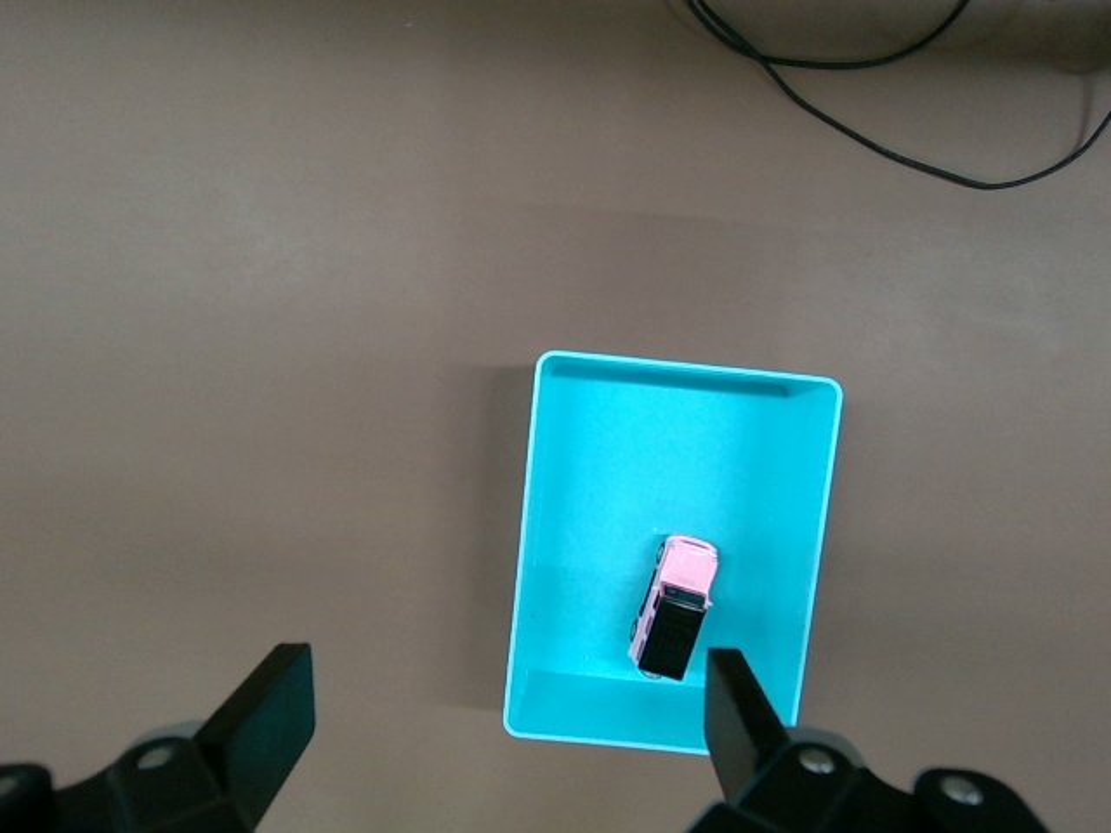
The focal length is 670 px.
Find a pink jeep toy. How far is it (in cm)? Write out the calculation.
Pixel: (677, 599)
Opposite edges: (649, 673), (698, 540)
Size in the image = √((698 - 649)² + (673 - 540)²) = 142 px
Physical size ≈ 12.5 cm
Depth = focal length · physical size / size in the image = 670 · 12.5 / 142 = 59.0 cm
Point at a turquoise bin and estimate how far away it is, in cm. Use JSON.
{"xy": [650, 450], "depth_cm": 62.8}
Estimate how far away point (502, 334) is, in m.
0.620
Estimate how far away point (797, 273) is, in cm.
61.2
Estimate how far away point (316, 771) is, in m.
0.658
